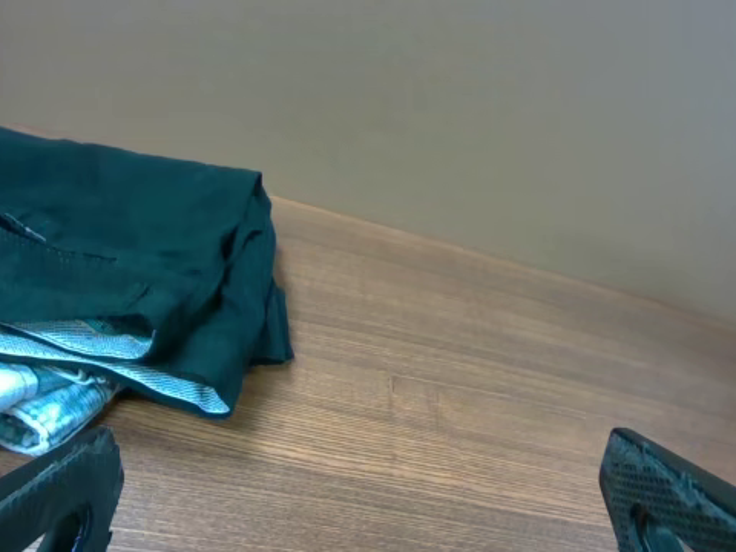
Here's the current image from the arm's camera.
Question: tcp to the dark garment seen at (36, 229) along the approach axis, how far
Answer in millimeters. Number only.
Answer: 216

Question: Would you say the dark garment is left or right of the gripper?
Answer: left

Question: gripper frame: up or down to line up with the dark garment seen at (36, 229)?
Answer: down

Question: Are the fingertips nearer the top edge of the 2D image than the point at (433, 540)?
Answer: yes

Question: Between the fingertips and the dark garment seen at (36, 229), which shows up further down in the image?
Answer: the fingertips

